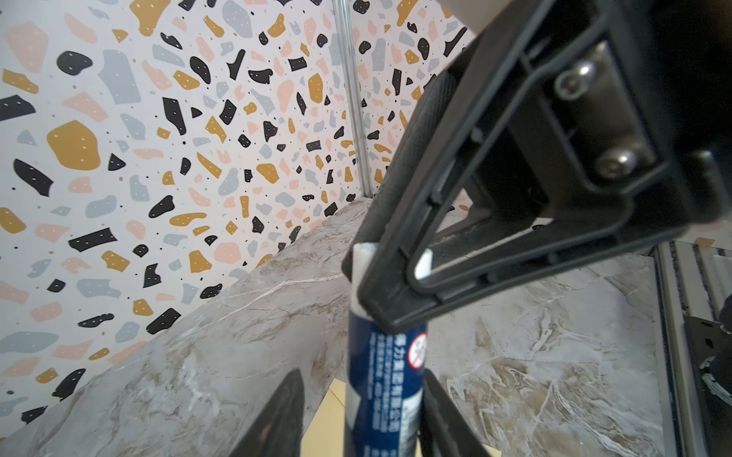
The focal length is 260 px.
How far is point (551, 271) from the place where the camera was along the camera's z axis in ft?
0.241

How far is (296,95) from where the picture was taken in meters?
0.644

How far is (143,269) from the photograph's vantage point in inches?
19.24

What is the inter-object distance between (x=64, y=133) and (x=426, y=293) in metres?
0.574

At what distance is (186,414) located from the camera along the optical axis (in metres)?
0.371

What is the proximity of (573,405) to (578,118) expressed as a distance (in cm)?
38.3

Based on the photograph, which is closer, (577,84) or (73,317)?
(577,84)

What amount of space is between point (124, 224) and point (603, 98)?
2.024 feet

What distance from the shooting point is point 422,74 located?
64.6cm

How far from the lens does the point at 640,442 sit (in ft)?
0.899

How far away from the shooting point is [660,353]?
34.1 centimetres

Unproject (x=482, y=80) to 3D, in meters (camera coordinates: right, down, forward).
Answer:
(0.029, -0.036, 0.061)

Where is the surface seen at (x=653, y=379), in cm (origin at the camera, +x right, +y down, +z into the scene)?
(36.6, 16.1, 31.9)

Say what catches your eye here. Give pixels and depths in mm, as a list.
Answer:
- dark blue glue stick (386, 376): 72 mm

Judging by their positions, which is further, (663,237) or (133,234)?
(133,234)

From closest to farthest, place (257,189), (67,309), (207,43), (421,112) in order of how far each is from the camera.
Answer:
(421,112) < (67,309) < (207,43) < (257,189)

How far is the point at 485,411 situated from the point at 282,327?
34.1 cm

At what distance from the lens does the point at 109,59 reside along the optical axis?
397mm
